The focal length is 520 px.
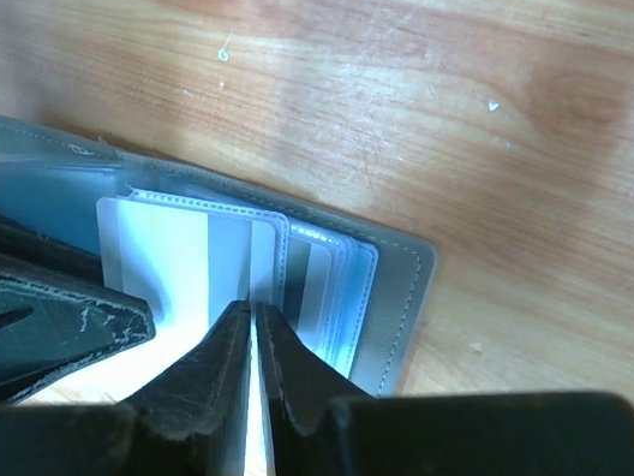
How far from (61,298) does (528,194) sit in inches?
4.68

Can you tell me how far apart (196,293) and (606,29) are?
116 millimetres

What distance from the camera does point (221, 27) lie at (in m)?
0.134

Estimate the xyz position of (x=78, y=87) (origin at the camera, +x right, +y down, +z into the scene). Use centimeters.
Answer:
(-7.8, -4.9, 16.2)

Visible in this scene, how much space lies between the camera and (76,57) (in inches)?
6.18

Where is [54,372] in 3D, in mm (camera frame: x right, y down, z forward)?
(-75, 38, 138)

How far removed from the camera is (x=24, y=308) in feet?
0.424

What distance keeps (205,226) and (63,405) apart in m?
0.112

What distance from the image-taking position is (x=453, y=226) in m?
0.129

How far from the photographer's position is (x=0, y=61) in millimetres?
172

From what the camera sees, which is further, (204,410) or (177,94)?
(177,94)

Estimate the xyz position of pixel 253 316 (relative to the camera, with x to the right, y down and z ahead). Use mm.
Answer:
(-18, 23, 147)

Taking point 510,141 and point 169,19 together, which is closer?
point 510,141

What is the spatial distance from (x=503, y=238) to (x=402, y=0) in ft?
0.191

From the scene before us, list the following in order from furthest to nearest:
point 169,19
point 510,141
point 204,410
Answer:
point 169,19, point 510,141, point 204,410

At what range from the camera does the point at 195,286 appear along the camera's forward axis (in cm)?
15.0

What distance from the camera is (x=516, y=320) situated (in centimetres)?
13.2

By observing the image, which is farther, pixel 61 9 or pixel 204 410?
pixel 61 9

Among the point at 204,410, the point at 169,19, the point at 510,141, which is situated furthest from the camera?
the point at 169,19

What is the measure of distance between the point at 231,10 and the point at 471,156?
2.74 inches

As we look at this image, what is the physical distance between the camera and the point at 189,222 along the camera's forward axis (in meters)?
0.143

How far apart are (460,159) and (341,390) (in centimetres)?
6.4

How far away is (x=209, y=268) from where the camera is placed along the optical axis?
14.7 centimetres
